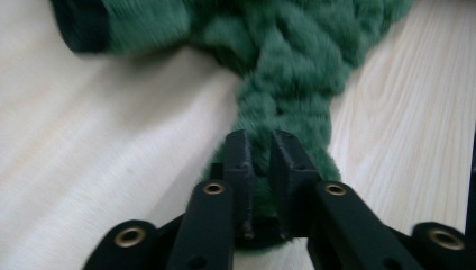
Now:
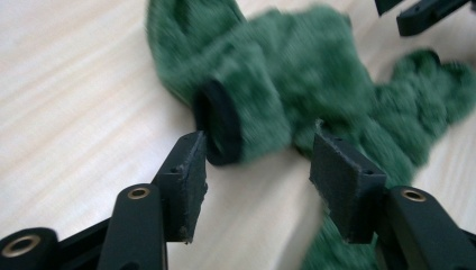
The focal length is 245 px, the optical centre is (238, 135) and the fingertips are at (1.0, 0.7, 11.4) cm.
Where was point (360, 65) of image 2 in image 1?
out of view
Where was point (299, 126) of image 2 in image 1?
[206, 16]
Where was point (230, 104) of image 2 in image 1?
out of view
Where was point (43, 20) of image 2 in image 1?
out of view
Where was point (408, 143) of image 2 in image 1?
[338, 33]
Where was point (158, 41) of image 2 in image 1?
out of view
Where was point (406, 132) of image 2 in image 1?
[337, 20]
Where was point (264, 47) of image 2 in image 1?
out of view
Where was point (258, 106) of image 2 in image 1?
out of view
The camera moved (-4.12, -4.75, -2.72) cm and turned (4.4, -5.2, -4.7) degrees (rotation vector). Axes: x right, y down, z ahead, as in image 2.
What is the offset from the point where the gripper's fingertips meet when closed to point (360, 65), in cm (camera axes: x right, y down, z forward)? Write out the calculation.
Match in image 1: out of view, so can't triangulate
Estimated depth ≈ 15.5 cm
Right of the camera = (x − centre x) × depth / focal length = (360 − 238) × 15.5 / 245 = 7.7 cm
Down from the camera = (y − centre y) × depth / focal length = (65 − 135) × 15.5 / 245 = -4.4 cm
From the fingertips = (right, down, depth) − fingertips = (7.7, -4.4, 15.5) − (1.0, 0.7, 11.4) = (6.7, -5.1, 4.1) cm
Would closing now pinch that exact spot? no
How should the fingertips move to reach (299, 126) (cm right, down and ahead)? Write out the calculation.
Match in image 1: (206, 16)
Lens distortion: small
With the camera's turn undone = (206, 16) rotated by (-4.4, 5.2, 4.7) degrees = (238, 38)
Disparity in y = 38 − 126 = -88 px
Pixels from centre = 38 − 135 = -97 px
Depth = (focal length × move down − pixels from centre × move ahead) / disparity = (245 × (-4.75) − (-97) × (-2.72)) / (-88) = (-1163.75 − 263.84) / (-88) = -1427.59 / (-88) = 16.2 cm
Right of the camera = (x − centre x) × depth / focal length = (299 − 238) × 16.2 / 245 = 4.0 cm
Down from the camera = (y − centre y) × depth / focal length = (126 − 135) × 16.2 / 245 = -0.6 cm
From the fingertips = (right, down, depth) − fingertips = (4.0, -0.6, 16.2) − (1.0, 0.7, 11.4) = (3.0, -1.3, 4.8) cm
Would closing now pinch that exact spot? no
